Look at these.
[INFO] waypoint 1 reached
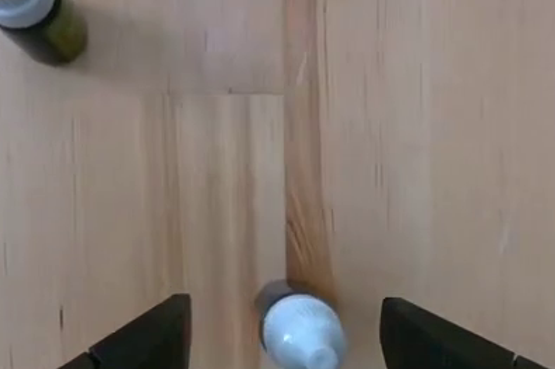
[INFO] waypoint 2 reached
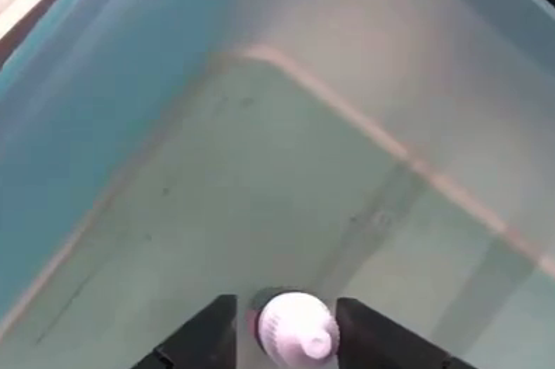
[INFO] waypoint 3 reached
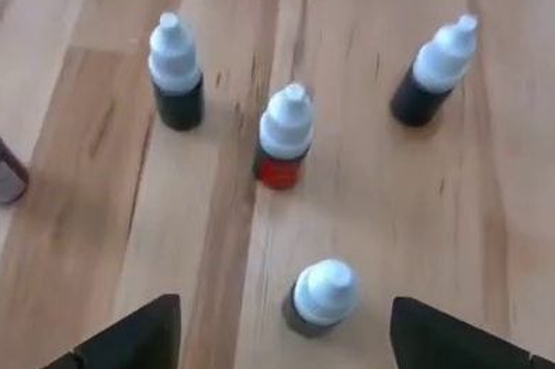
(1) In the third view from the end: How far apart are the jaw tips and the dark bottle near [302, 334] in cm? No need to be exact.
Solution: 2 centimeters
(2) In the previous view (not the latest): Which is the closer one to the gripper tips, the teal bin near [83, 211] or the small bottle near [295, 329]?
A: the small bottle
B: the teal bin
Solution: A
